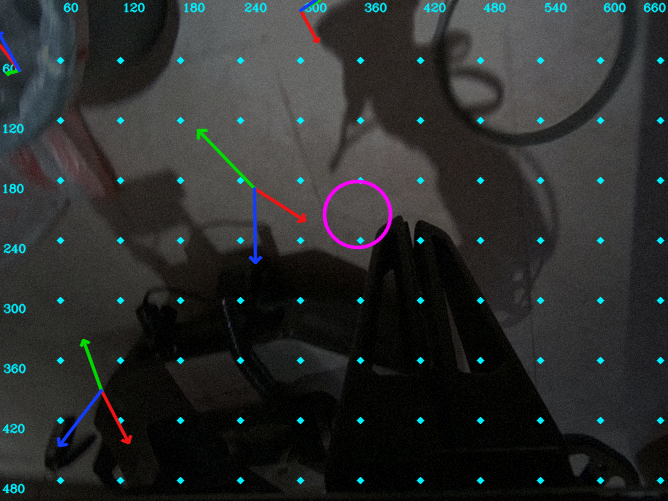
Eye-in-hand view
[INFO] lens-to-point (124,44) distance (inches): 20.8
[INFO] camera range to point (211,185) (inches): 27.9
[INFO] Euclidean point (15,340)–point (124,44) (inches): 26.9
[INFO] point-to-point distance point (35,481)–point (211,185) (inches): 39.1
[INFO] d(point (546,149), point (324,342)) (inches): 16.7
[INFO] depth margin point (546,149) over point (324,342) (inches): 3.6
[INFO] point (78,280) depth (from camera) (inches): 32.8
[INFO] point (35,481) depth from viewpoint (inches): 46.5
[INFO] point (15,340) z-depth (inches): 36.4
